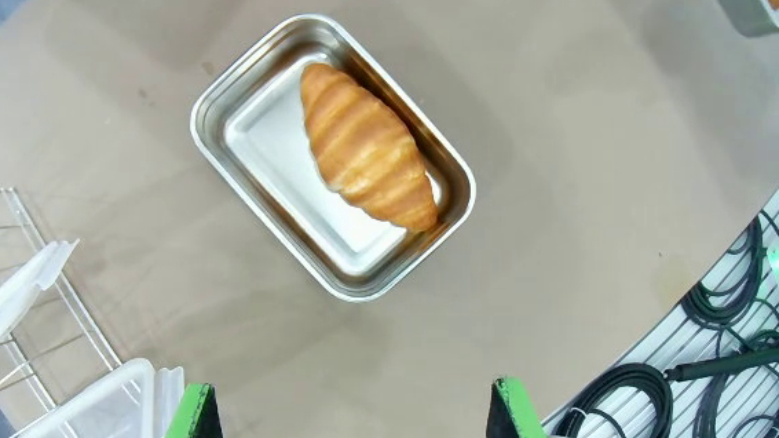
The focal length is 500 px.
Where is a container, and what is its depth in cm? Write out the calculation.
Position in the image: (248, 119)
Edge pixels: (241, 56), (425, 257)
Apparent size = √((425 - 241)² + (257 - 56)²) = 273 px
Real size ≈ 18.8 cm
Depth = focal length × real size / apparent size = 500 × 18.8 / 273 = 34.4 cm
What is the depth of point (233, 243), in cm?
38.7
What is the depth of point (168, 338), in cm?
39.4
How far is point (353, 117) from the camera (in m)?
0.34
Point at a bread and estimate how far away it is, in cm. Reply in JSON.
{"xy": [368, 156], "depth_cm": 33.5}
